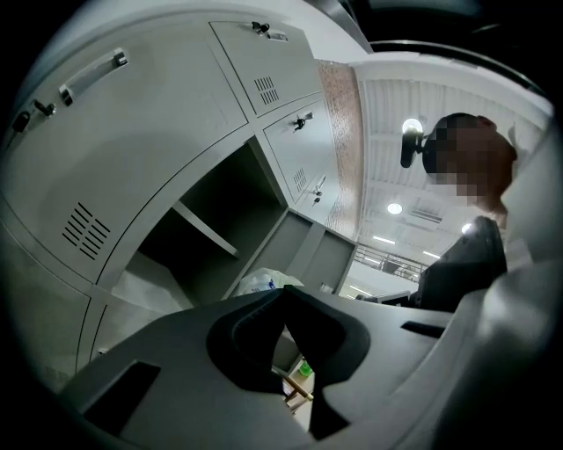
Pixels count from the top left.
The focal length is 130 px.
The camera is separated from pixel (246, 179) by 42.6 centimetres.
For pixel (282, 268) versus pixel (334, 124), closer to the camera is pixel (282, 268).
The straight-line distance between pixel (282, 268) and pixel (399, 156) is 460.0 centimetres.
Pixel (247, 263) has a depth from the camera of 36.3 centimetres.
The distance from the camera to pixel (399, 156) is 278.9 centimetres.
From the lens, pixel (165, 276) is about 33.0 centimetres away.
